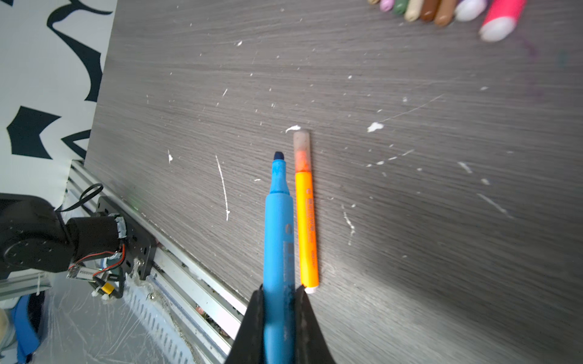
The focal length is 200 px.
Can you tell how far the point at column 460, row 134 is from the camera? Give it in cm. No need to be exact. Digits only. 14
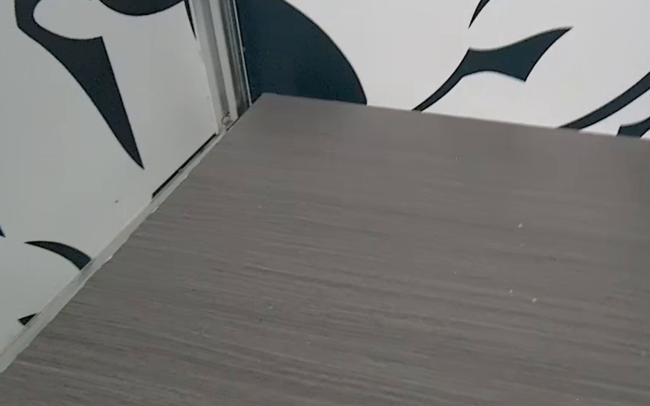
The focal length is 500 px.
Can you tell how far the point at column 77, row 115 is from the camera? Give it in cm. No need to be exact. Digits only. 42
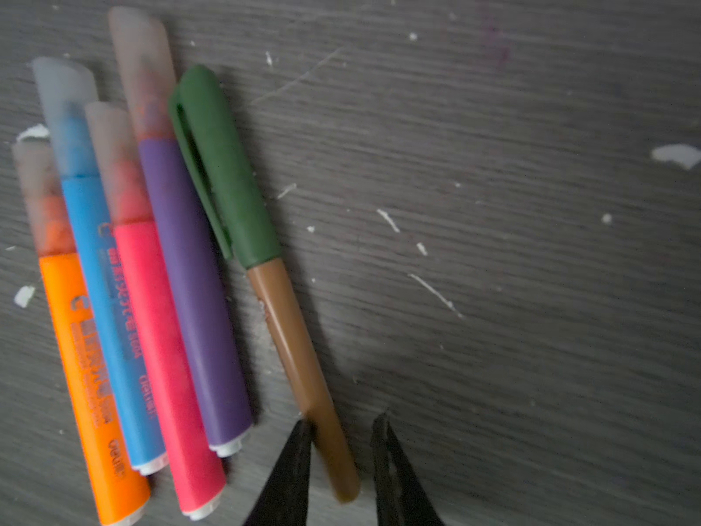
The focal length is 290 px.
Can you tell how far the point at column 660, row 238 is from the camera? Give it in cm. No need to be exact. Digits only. 8
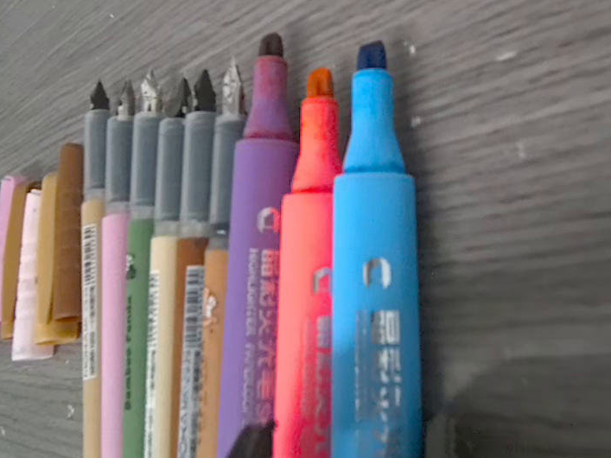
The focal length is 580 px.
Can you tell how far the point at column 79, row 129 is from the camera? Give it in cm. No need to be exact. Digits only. 24
